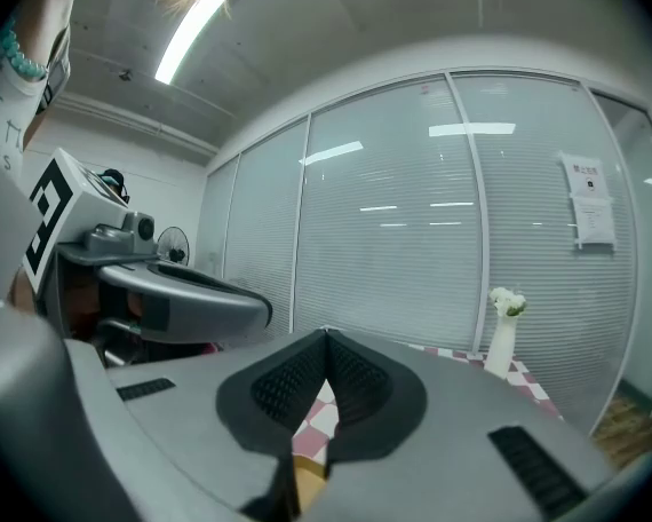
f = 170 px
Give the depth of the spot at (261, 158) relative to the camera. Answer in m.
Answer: 1.498 meters
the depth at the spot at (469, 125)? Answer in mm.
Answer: 577 millimeters
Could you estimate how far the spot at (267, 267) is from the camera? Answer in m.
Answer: 1.347 meters
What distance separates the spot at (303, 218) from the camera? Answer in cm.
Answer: 115.8 centimeters
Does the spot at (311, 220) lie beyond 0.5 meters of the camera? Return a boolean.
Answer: true
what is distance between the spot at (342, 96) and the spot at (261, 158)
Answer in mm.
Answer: 966 millimeters
